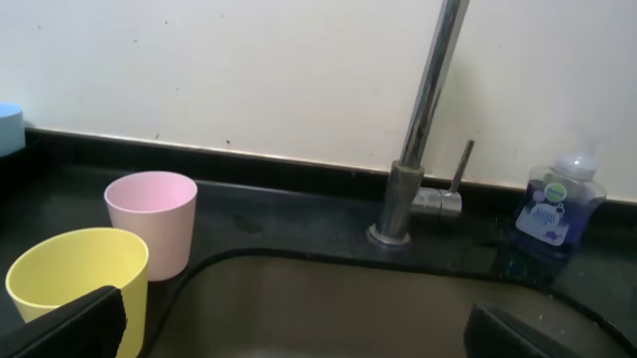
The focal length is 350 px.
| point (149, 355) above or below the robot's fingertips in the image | below |
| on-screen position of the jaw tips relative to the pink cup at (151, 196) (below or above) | below |
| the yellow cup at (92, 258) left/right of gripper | left |
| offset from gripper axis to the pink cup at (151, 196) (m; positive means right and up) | [-0.145, -0.096] |
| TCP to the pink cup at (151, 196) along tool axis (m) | 0.226 |
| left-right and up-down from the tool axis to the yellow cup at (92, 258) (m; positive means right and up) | [-0.151, -0.092] |
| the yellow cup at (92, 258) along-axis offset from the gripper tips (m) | 0.127 |
